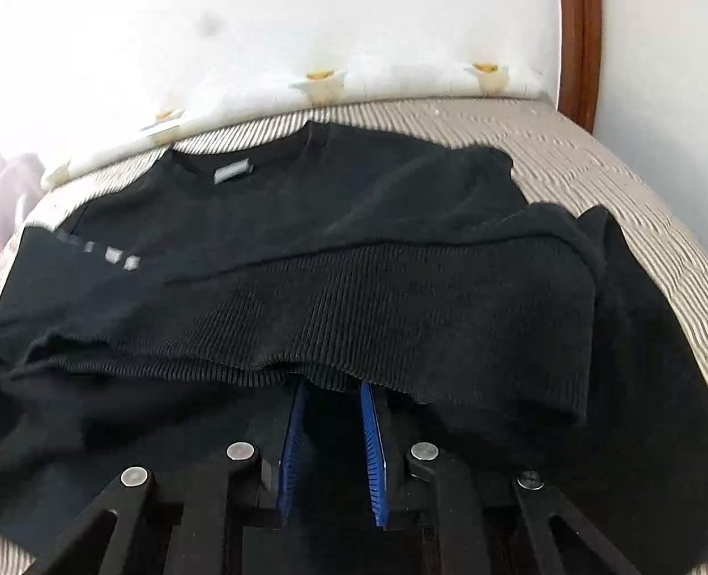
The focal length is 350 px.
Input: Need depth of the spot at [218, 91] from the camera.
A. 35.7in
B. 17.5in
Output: B
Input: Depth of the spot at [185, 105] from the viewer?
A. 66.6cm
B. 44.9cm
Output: B
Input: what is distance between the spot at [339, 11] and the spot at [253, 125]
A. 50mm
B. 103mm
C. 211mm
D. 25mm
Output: C
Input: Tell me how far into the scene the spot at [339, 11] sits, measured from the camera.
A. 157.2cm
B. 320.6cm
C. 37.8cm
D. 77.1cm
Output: C
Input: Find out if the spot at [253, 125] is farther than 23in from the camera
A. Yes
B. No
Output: B
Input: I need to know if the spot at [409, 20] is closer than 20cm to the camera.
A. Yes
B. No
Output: B
